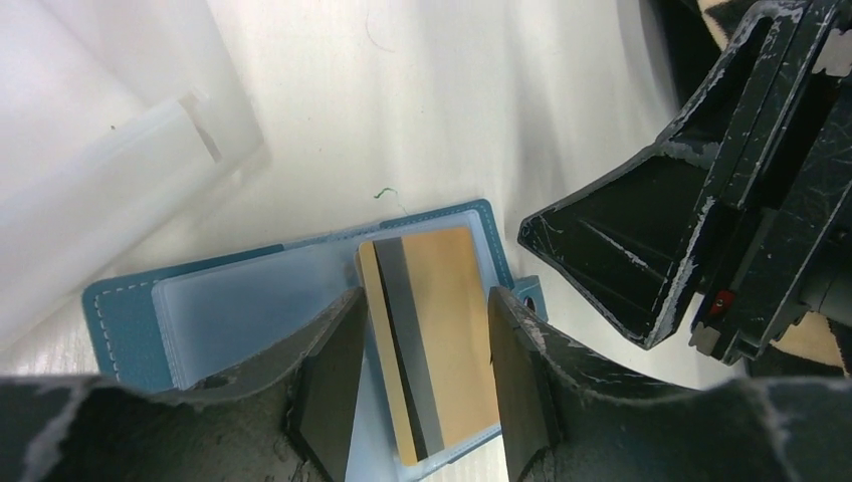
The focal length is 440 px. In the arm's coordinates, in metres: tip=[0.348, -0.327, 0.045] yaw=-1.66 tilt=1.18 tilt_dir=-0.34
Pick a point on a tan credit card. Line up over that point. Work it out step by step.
Tan credit card: at (447, 321)
Spot straight below the gripper: (396, 302)
Gap right in the image: about 0.024 m
Gap up in the image: about -0.007 m
Image right, in the arm's axes = (cos(yaw), sin(yaw)) = (cos(-1.66), sin(-1.66)) = (-0.089, -0.996)
Image up, in the arm's axes = (-sin(yaw), cos(yaw)) = (0.996, -0.089)
Move = gap right * image right + gap up * image up = 0.024 * (-0.089, -0.996) + (-0.007) * (0.996, -0.089) = (-0.009, -0.023) m
Target = tip + move = (0.348, -0.327) + (-0.009, -0.023) = (0.339, -0.350) m
Distance to move = sqrt((-0.009)^2 + (-0.023)^2) = 0.025 m
Lined up to begin with (within 0.02 m)? 0.025 >= 0.02, so no
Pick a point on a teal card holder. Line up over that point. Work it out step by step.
Teal card holder: at (126, 316)
Spot straight below the gripper: (396, 302)
Gap right in the image: about -0.087 m
Gap up in the image: about -0.009 m
Image right, in the arm's axes = (cos(yaw), sin(yaw)) = (cos(-1.66), sin(-1.66)) = (-0.089, -0.996)
Image up, in the arm's axes = (-sin(yaw), cos(yaw)) = (0.996, -0.089)
Move = gap right * image right + gap up * image up = -0.087 * (-0.089, -0.996) + (-0.009) * (0.996, -0.089) = (-0.001, 0.087) m
Target = tip + move = (0.348, -0.327) + (-0.001, 0.087) = (0.347, -0.240) m
Distance to move = sqrt((-0.001)^2 + 0.087^2) = 0.087 m
Lined up to begin with (within 0.02 m)? 0.087 >= 0.02, so no
